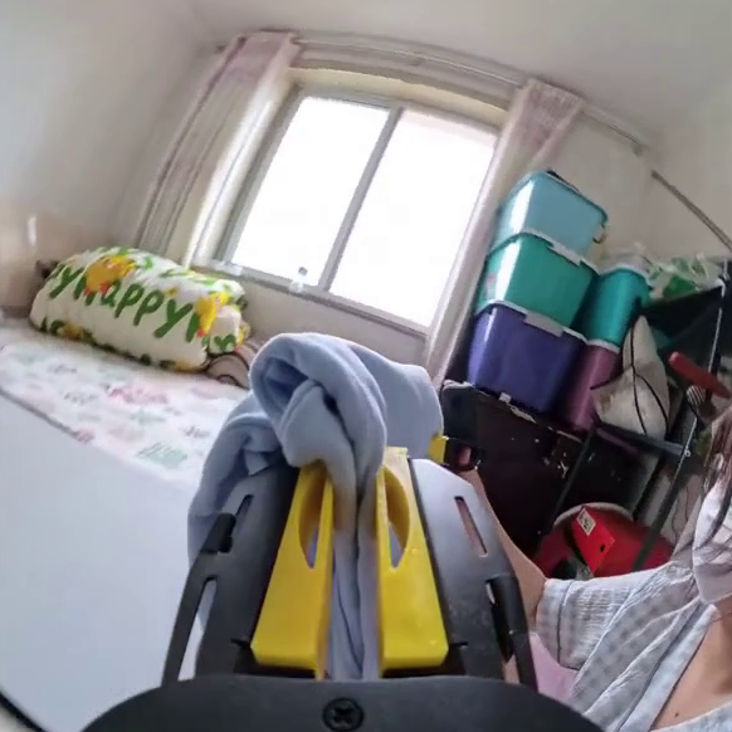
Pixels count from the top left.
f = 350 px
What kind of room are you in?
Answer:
A bedroom
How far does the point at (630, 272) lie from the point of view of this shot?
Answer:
1.22 m
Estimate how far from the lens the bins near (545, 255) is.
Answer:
1.33 m
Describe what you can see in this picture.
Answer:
My black and yellow gripper is holding a bunched-up light blue cloth in front of a bed, a window with pale curtains and a stack of colourful storage boxes, with part of a person at the right.
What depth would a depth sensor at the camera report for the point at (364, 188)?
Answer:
2.25 m
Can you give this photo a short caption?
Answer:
A gripper with yellow jaws holds a light blue cloth in a bright bedroom.
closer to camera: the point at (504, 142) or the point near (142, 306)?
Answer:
The point near (142, 306)
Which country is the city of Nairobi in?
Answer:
Nairobi is in Kenya.
